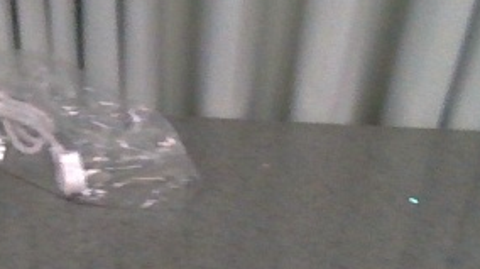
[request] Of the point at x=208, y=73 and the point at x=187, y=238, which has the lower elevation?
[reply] point at x=187, y=238
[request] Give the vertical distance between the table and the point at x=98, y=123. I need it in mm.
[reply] 44
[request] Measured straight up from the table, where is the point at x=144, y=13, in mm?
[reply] 98
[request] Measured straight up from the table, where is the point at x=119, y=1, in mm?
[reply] 105
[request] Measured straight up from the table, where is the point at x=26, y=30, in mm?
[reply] 78
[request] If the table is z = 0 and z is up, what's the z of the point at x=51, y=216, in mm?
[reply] 0
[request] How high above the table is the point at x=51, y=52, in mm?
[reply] 57
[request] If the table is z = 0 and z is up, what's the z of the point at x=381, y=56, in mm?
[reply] 55
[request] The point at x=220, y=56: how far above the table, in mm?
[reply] 56
